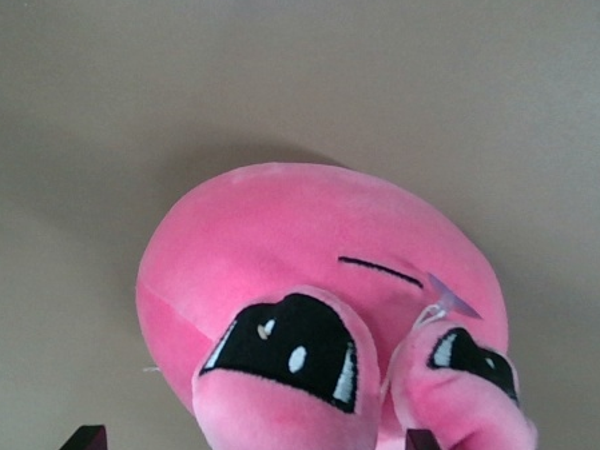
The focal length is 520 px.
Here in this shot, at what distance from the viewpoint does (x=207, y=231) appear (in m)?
0.211

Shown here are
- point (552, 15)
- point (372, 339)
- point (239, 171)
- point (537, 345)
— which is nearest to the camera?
point (372, 339)

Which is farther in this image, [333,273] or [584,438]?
[584,438]

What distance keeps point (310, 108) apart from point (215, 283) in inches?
5.28

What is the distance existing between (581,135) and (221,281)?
8.73 inches

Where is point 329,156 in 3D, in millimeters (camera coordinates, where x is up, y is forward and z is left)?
(38, 298, -17)

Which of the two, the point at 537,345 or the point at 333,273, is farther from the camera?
the point at 537,345

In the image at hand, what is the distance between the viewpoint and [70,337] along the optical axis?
340 mm

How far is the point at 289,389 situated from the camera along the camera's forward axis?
0.460ft

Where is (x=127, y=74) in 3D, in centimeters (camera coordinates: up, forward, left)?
(8.3, 28.7, 9.5)

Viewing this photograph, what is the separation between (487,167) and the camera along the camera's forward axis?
297mm

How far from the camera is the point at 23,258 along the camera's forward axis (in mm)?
323

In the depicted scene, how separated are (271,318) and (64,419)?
282 mm

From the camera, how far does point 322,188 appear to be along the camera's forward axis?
0.716ft

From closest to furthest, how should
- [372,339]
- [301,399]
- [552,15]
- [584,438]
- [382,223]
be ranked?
[301,399] < [372,339] < [382,223] < [552,15] < [584,438]

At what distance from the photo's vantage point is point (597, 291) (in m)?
0.319

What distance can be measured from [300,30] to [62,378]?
276 mm

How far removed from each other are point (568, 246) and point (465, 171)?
3.17 inches

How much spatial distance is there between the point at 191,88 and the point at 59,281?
0.495 feet

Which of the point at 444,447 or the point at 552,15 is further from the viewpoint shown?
the point at 552,15

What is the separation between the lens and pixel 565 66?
11.01 inches

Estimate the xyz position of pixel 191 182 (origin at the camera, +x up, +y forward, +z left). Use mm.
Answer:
(25, 305, 63)

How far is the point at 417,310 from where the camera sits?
0.593 feet
